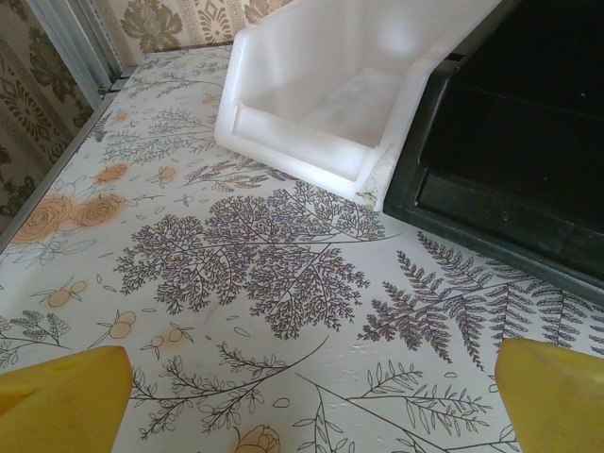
the spot at column 221, row 28 camera distance (cm)	41
point-to-point distance the spot at column 346, row 347–the spot at column 321, row 268 (cm)	5
nearer the camera, the spot at column 321, row 268 or the spot at column 179, row 52	spot at column 321, row 268
closest between the spot at column 346, row 347 and the spot at column 580, row 26	spot at column 346, row 347
Euclidean the spot at column 179, row 52–the spot at column 580, row 26 (cm)	37
the spot at column 245, row 388 distance from viewpoint (cm)	16
d(the spot at column 245, row 388, the spot at column 221, row 28) (cm)	39
